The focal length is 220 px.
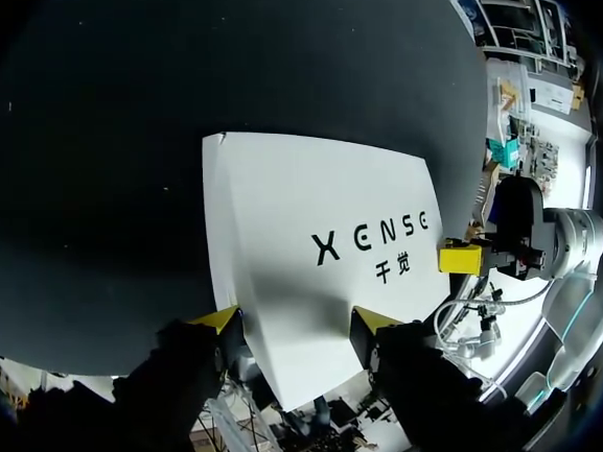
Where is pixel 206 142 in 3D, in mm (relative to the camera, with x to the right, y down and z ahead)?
(-55, -49, 113)

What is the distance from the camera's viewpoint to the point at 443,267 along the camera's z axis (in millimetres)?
216

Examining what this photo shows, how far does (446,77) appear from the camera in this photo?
244mm

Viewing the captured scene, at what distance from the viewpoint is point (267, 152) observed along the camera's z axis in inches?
4.25

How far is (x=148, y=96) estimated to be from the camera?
0.090m

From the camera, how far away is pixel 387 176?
6.49 inches

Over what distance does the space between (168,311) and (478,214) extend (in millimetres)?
1322

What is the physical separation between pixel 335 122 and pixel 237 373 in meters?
1.161

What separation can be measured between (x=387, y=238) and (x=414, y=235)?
4.6cm

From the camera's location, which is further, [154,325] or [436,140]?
[436,140]

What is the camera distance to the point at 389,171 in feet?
0.552

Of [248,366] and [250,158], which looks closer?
[250,158]

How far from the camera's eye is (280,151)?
0.369 feet

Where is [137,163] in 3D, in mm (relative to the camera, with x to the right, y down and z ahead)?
(-98, -38, 101)

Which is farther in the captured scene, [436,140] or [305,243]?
[436,140]

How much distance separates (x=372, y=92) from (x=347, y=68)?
37mm

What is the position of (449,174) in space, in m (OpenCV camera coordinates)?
(0.270, -0.094, 0.329)

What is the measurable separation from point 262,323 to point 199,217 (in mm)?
81

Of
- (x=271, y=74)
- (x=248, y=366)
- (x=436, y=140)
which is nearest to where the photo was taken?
(x=271, y=74)

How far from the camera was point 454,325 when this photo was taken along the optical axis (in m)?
3.078

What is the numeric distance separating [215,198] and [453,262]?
24.9 cm

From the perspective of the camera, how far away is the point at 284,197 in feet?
0.372

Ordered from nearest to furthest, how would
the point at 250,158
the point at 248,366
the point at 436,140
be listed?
the point at 250,158
the point at 436,140
the point at 248,366
